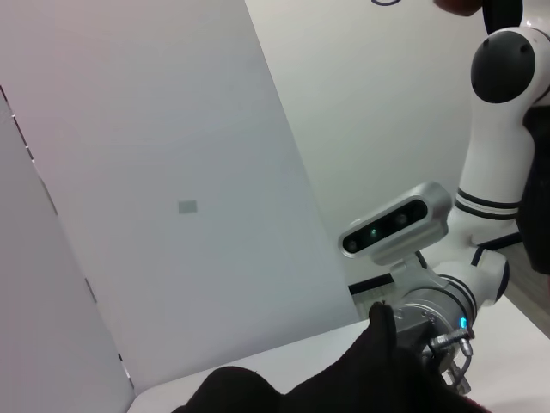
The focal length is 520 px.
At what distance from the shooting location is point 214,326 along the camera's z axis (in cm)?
88.8

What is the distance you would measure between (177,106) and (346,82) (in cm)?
147.2

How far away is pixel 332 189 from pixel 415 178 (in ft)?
1.181

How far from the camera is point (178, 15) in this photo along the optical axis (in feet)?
2.602

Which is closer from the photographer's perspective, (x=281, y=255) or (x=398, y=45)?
(x=281, y=255)

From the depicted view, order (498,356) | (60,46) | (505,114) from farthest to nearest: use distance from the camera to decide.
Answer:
(60,46)
(498,356)
(505,114)

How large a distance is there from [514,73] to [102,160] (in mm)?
616

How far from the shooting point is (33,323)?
28.28 inches

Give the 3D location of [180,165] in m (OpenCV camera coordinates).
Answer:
(-0.141, -0.070, 0.838)

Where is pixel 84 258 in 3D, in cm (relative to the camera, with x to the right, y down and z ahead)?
(-30.4, 8.2, 86.9)

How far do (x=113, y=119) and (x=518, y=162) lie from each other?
592 mm

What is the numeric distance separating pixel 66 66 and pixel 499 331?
71.9 centimetres

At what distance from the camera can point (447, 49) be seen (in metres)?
2.142

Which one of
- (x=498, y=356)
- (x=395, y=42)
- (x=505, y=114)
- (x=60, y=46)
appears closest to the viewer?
(x=505, y=114)

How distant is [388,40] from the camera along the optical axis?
2131mm

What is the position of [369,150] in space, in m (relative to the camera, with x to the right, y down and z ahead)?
(0.429, -0.251, 2.234)

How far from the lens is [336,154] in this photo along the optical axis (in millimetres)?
2238

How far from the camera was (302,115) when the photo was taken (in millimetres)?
2201

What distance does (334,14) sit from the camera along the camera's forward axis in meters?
2.107

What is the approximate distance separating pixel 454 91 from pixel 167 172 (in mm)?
1684

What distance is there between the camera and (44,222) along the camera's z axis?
32.15 inches

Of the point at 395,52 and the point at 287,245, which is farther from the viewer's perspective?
the point at 395,52
